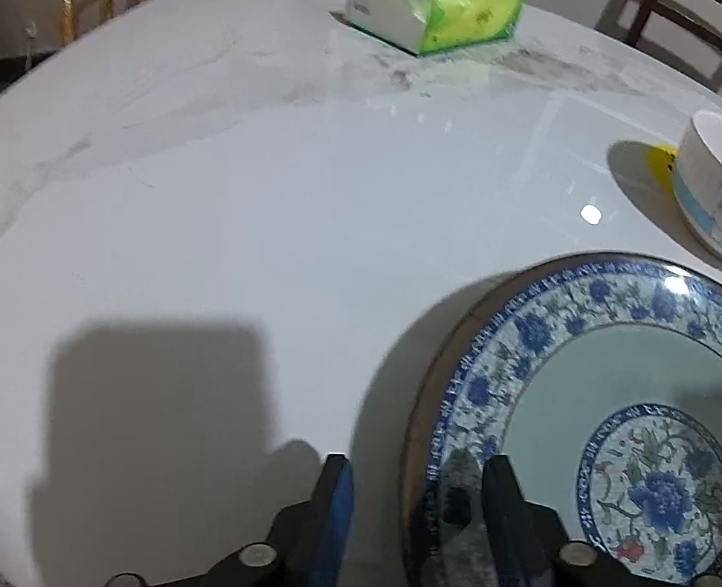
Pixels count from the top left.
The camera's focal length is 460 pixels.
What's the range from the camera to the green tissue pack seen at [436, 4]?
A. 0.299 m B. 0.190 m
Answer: A
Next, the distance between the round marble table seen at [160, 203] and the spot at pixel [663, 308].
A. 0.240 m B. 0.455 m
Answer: A
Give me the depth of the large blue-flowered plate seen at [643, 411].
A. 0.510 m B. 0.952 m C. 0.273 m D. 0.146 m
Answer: D
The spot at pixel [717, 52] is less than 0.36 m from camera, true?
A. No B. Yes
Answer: A
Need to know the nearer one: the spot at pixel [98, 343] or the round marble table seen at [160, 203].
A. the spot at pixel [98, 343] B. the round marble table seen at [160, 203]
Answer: A
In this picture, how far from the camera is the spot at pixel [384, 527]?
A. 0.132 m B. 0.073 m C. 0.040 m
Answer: A
